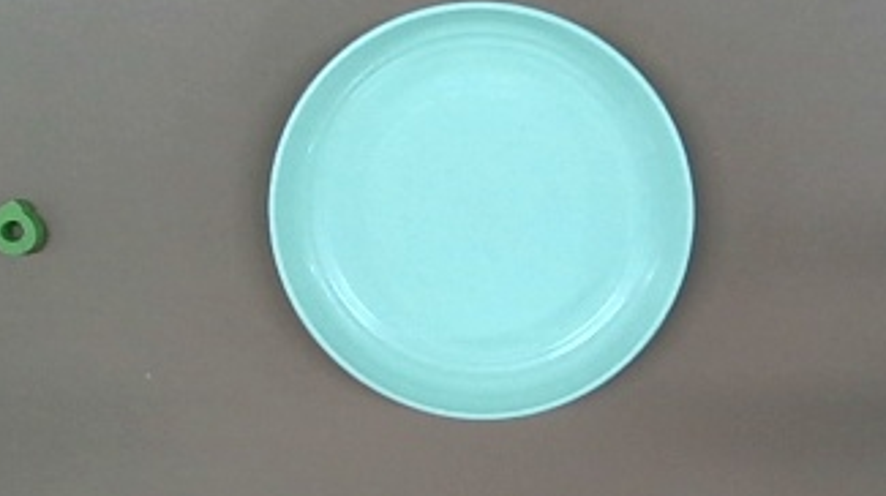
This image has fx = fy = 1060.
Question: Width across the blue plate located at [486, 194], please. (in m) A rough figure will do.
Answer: 0.20m

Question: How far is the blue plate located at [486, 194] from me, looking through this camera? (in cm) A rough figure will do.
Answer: 51cm

